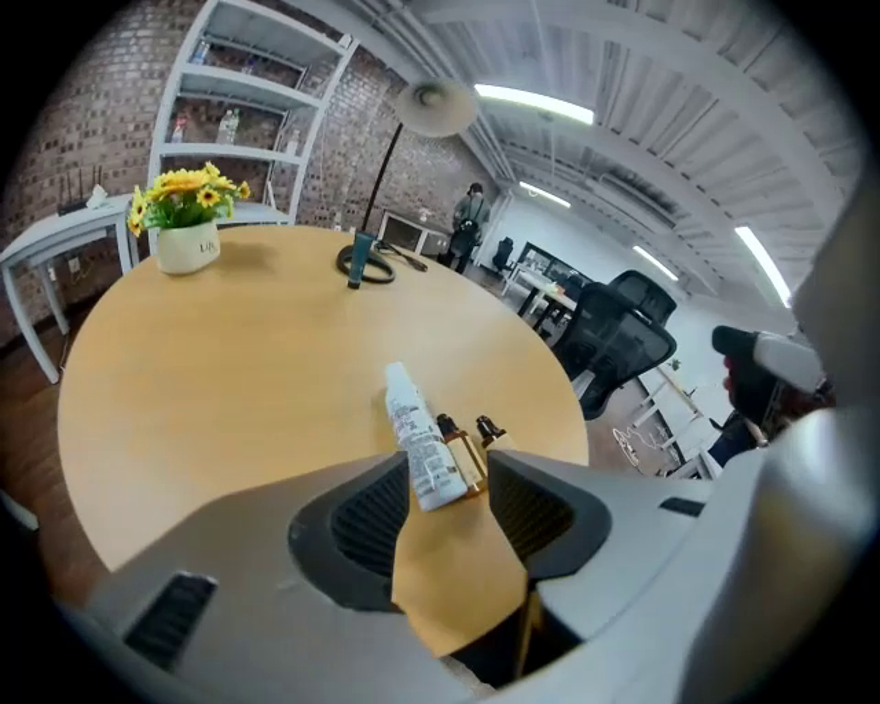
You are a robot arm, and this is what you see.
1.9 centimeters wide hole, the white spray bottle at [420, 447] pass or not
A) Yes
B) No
B
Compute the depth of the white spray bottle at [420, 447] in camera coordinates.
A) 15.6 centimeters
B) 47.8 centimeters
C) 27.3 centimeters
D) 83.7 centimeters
A
